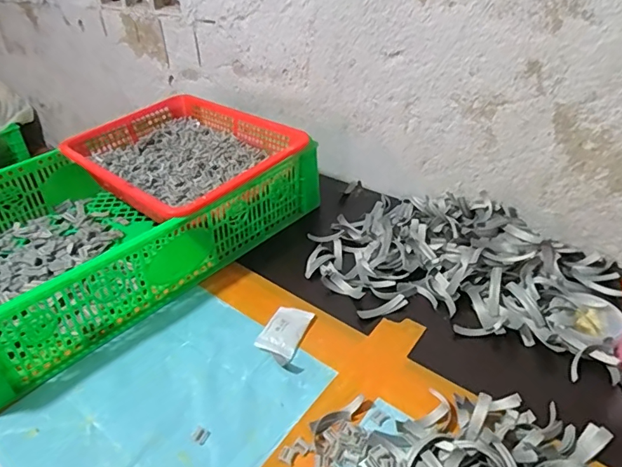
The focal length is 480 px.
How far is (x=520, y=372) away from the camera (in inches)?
19.23

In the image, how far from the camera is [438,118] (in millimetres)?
617

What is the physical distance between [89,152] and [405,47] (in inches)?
17.96

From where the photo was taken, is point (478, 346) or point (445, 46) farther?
point (445, 46)

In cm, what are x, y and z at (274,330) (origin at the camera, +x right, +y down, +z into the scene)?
(-3.8, 9.8, 48.8)

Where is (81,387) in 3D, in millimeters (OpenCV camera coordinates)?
(-215, 145, 443)

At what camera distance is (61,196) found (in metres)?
0.666

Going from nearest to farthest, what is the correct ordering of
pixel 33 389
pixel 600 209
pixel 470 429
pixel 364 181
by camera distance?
pixel 470 429 → pixel 33 389 → pixel 600 209 → pixel 364 181

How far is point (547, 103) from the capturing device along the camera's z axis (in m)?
0.532

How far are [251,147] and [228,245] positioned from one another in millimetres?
166

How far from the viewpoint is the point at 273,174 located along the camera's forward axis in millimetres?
603

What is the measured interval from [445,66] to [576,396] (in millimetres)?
378

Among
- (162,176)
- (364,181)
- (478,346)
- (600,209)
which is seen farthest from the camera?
(364,181)

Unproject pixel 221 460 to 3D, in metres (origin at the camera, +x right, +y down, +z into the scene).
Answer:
(-0.072, 0.181, 0.387)

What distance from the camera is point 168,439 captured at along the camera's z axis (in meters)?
0.400

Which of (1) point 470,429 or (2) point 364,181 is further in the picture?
(2) point 364,181

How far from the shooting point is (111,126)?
69.9 cm

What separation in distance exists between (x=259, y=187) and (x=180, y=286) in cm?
15.4

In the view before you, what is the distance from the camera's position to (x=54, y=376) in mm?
455

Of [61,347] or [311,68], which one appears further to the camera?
[311,68]

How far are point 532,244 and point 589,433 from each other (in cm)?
20.8

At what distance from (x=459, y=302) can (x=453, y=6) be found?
0.327m

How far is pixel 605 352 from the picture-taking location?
1.501ft
